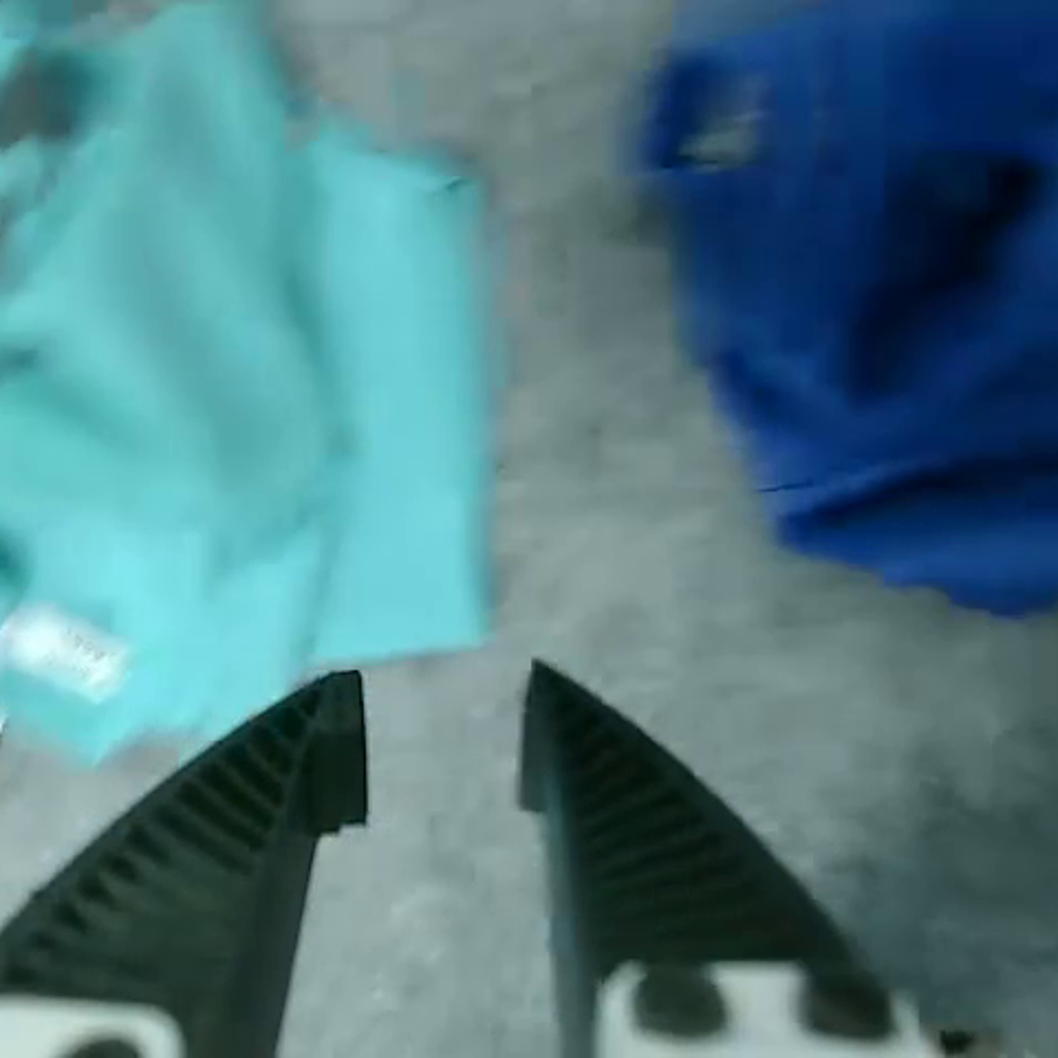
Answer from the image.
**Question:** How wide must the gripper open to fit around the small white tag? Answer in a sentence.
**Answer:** The small white tag is approximately 0.6 inches in width.

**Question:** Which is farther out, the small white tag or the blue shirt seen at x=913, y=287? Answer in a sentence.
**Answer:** Of the small white tag and the blue shirt seen at x=913, y=287, the camera is farther from the small white tag.

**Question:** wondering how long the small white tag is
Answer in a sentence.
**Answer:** The true length of the small white tag, not its pixel size, is 1.3 inches.

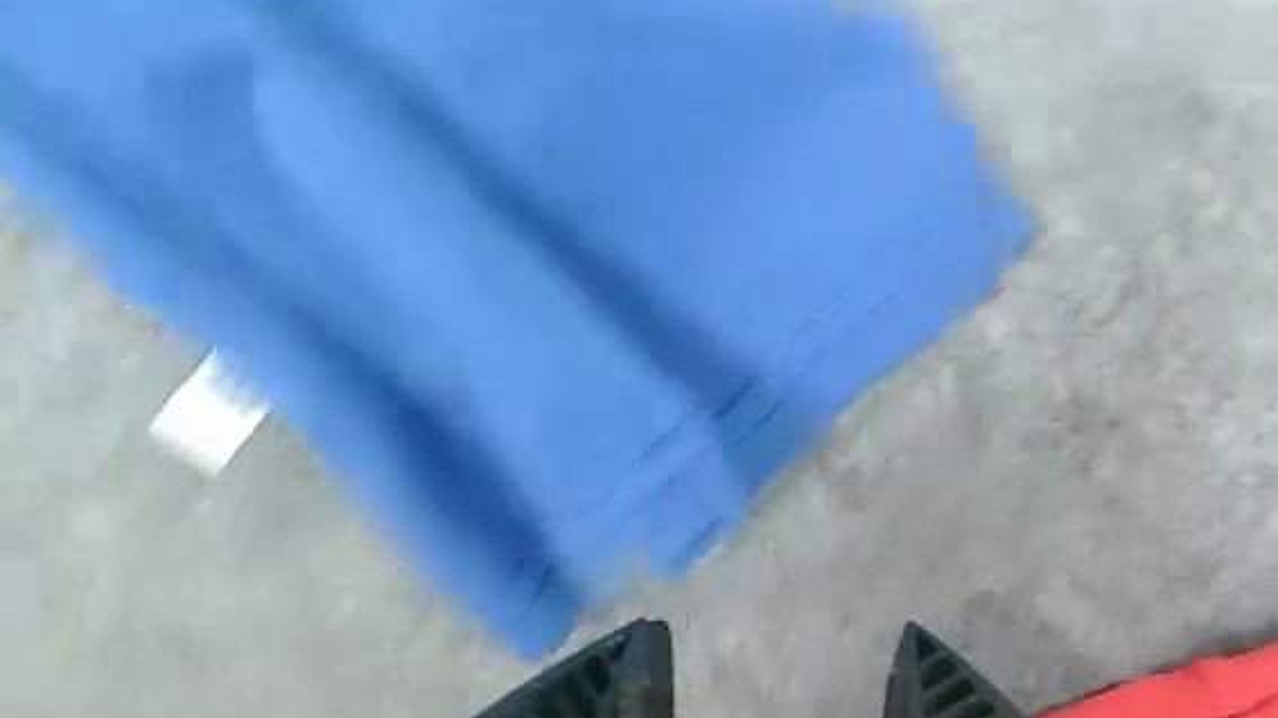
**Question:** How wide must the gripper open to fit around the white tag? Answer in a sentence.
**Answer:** The white tag is approximately 0.7 inches in width.

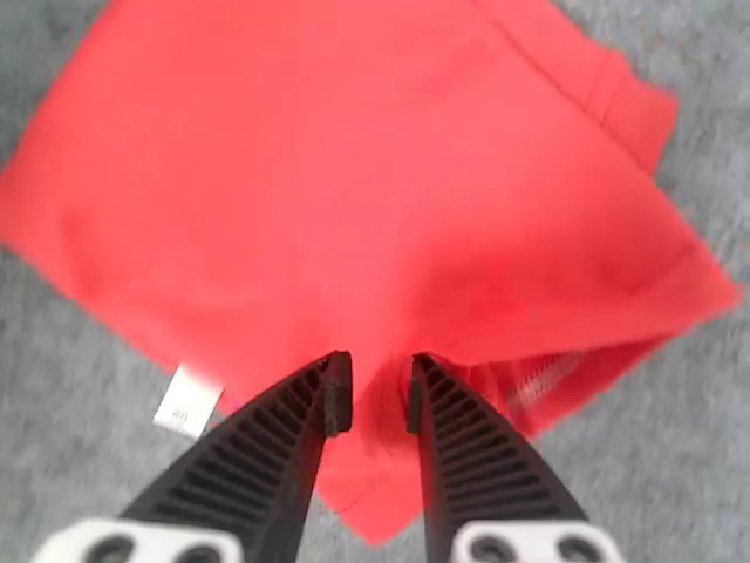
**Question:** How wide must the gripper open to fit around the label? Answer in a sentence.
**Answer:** The label is approximately 0.7 inches in width.

